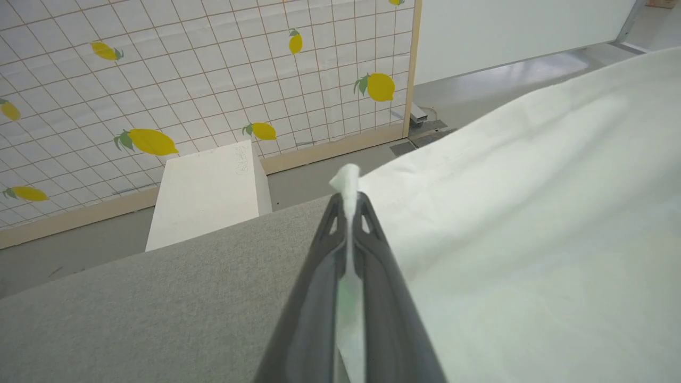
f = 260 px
Q: What's the camera's distance to the spot at [90, 291] in cm? Leave out the unit.
A: 22.1
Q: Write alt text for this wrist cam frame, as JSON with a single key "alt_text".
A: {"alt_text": "Gripper jaws holding a bit of white fabric over a grey surface, with a lemon-print grid panel behind"}
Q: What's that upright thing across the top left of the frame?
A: It's a white panel with a grid pattern and yellow lemons on it.
Q: Checking: how far is the lemon-patterned grid screen @ [213, 80] from my camera right now in cm? Leave out the unit.
A: 57.8
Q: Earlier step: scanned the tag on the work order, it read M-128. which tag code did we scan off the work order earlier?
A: M-128
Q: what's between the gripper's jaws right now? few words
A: a bunched bit of white cloth
Q: Quick one: depth of the spot at [347, 113] in cm? Leave out the unit.
A: 74.0
Q: Depth of the spot at [222, 206] from the viewer in cm? Leave out the unit.
A: 55.5
